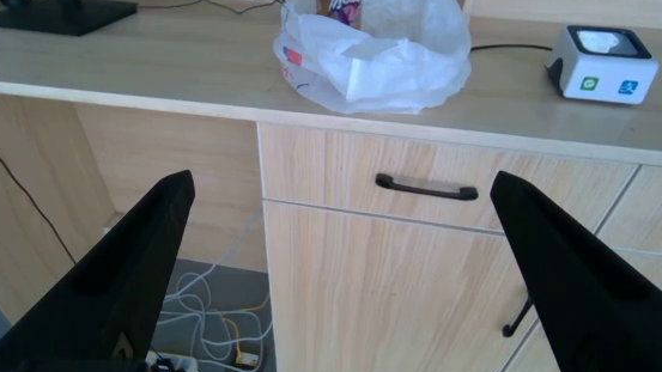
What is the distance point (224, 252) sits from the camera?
4.154 ft

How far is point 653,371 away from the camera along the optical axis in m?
0.068

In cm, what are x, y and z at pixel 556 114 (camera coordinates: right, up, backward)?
(25.2, 8.0, -45.3)

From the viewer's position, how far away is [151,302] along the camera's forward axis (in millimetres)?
92

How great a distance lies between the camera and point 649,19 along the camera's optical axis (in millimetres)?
714

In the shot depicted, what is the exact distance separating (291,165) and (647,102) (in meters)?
0.431

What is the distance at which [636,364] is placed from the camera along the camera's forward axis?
7.2cm

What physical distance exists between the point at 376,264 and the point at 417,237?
80mm

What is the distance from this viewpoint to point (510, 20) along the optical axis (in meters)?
0.729

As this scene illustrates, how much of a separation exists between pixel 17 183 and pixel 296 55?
837 millimetres

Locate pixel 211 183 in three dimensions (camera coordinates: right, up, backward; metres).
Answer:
(-0.330, 0.004, -1.085)

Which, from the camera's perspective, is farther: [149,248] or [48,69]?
[48,69]

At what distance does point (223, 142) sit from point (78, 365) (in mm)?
968

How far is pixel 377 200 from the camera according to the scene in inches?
19.44

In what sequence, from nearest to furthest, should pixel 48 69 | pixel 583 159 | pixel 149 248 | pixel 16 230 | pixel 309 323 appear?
pixel 149 248 → pixel 583 159 → pixel 48 69 → pixel 309 323 → pixel 16 230

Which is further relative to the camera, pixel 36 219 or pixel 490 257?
pixel 36 219

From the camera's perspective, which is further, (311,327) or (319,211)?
(311,327)

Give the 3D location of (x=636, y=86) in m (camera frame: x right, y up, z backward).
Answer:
(0.346, 0.112, -0.463)

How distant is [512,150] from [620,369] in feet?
1.251

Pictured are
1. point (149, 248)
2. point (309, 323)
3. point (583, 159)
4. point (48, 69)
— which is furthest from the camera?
point (309, 323)

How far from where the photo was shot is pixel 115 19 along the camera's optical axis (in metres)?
0.674

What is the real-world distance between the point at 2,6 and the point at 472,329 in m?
1.002

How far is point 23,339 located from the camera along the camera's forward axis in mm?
65
